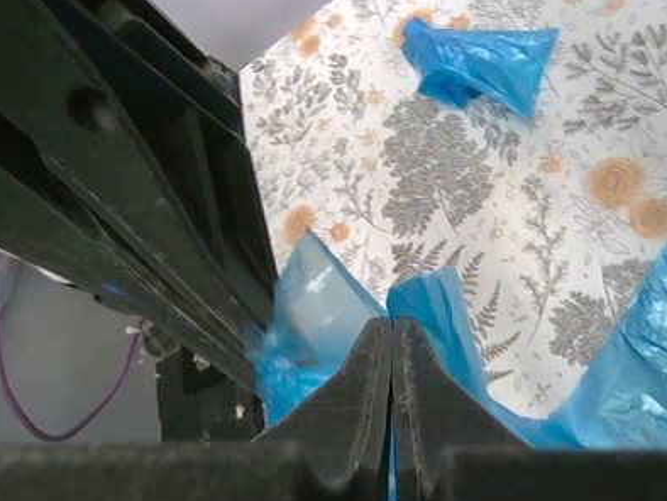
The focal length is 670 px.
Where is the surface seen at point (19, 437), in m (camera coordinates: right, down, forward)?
(-0.378, 0.226, 0.841)

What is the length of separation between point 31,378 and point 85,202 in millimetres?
811

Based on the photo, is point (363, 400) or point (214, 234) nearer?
point (363, 400)

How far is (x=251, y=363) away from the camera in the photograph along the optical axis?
15.4 centimetres

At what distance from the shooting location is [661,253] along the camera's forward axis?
0.412 metres

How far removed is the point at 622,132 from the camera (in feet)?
1.519

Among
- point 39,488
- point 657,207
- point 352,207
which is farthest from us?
point 352,207

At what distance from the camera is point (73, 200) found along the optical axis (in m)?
0.148

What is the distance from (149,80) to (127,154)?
0.107 feet

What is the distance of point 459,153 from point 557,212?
111 millimetres

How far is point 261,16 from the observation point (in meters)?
0.814

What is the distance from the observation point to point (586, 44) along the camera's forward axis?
1.667ft

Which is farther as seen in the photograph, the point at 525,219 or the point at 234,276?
the point at 525,219

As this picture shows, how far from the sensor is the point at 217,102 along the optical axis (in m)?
0.192

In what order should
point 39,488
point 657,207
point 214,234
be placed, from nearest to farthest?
point 39,488, point 214,234, point 657,207

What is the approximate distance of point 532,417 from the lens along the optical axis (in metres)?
0.436

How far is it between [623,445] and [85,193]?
366mm

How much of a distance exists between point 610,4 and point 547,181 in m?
0.157

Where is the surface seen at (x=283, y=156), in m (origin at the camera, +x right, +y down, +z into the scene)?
(-0.051, -0.098, 0.701)

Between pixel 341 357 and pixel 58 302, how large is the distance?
818 mm

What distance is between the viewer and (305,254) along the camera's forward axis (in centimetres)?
16.2

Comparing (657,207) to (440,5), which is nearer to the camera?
(657,207)

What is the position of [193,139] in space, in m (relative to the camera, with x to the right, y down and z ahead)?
(-0.036, -0.029, 0.175)
